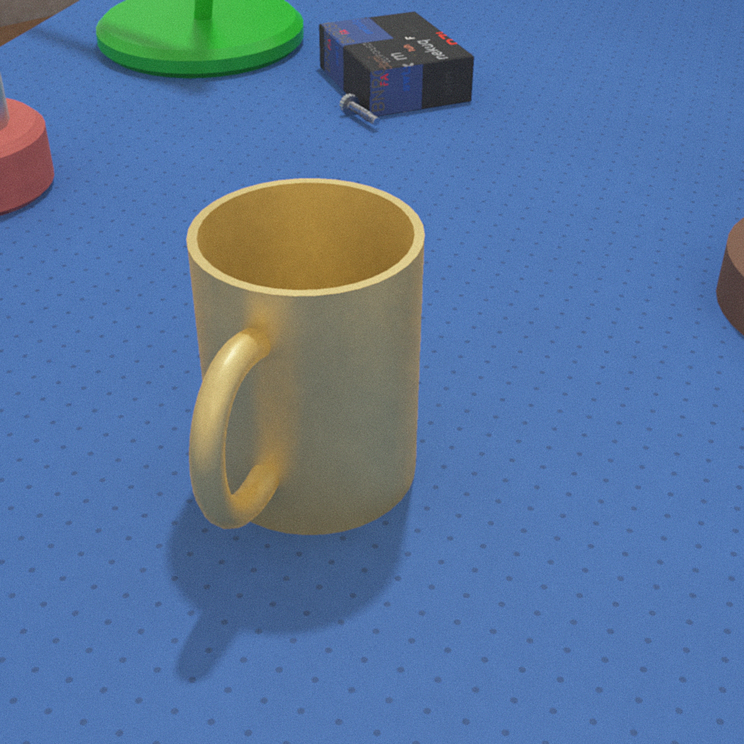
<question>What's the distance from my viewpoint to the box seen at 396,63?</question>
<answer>Approximately 61.8 centimetres</answer>
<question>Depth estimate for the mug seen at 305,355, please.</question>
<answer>Approximately 31.3 centimetres</answer>
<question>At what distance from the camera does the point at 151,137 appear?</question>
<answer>Approximately 60.5 centimetres</answer>
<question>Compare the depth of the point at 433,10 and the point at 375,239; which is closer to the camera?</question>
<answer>The point at 375,239</answer>
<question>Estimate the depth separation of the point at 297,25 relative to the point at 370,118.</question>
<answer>Approximately 10.0 centimetres</answer>
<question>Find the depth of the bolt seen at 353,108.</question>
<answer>Approximately 62.1 centimetres</answer>
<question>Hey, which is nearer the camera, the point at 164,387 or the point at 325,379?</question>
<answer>The point at 325,379</answer>
